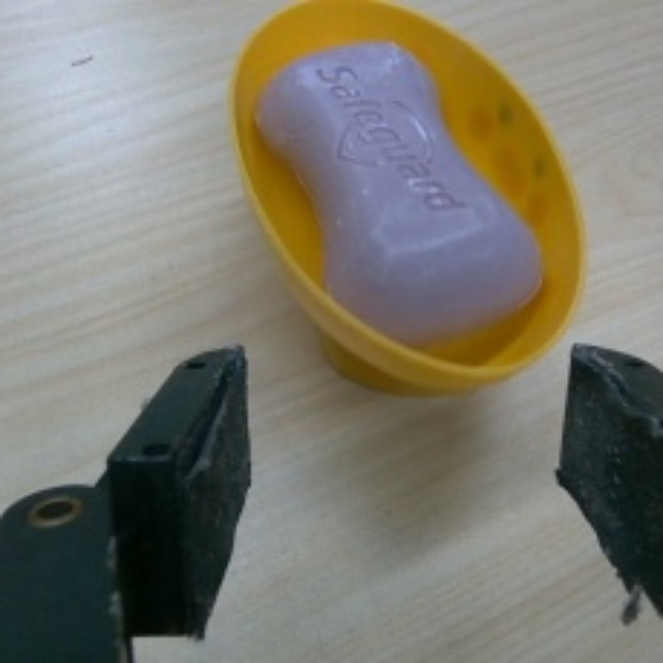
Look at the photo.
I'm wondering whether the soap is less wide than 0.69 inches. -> No
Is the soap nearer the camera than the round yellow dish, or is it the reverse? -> The soap
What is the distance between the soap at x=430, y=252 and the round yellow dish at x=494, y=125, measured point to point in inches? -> 2.2 inches
